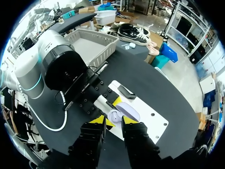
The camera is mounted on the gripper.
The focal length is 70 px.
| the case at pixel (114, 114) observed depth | 11.9 cm. |
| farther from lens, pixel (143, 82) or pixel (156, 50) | Pixel (156, 50). |
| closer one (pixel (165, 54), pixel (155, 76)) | Pixel (155, 76). |
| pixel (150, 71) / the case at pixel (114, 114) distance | 28.7 cm. |
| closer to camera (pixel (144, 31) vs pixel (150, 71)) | Pixel (150, 71). |
